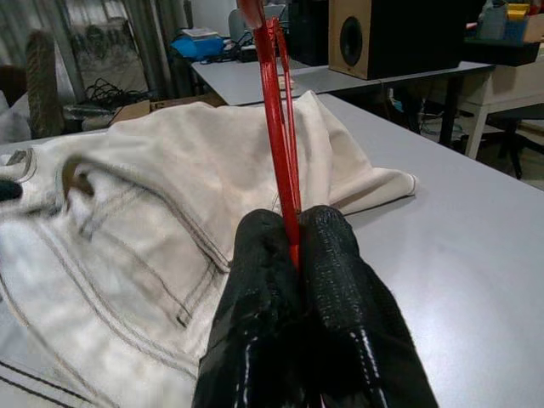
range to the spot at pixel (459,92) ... 885 mm
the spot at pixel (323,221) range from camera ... 83 mm
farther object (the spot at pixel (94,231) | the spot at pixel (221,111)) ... the spot at pixel (221,111)
